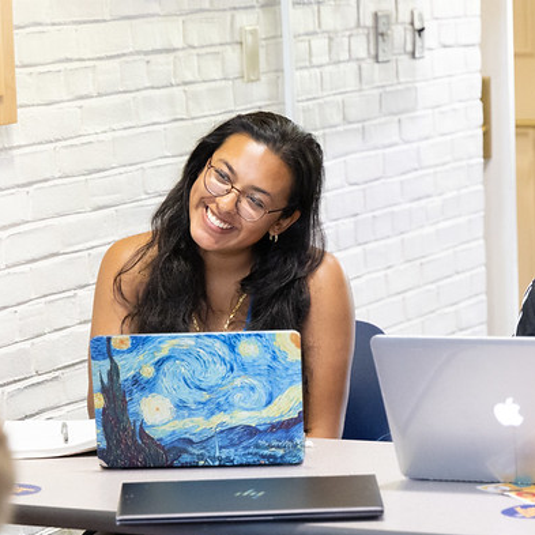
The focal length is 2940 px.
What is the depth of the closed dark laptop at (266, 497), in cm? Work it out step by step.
Edge pixels: (118, 506), (381, 497)
Actual span ~ 35.2 cm
Span in pixels = sqrt((381 - 118)**2 + (506 - 497)**2) = 263 px
Distance = focal length * actual span / span in pixels = 2940 * 35.2 / 263 = 393.5 cm
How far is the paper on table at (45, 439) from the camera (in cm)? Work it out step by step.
Edge pixels: (8, 440), (96, 436)
Actual span ~ 13.0 cm
Span in pixels = sqrt((96 - 8)**2 + (440 - 436)**2) = 88 px
Distance = focal length * actual span / span in pixels = 2940 * 13.0 / 88 = 434.3 cm
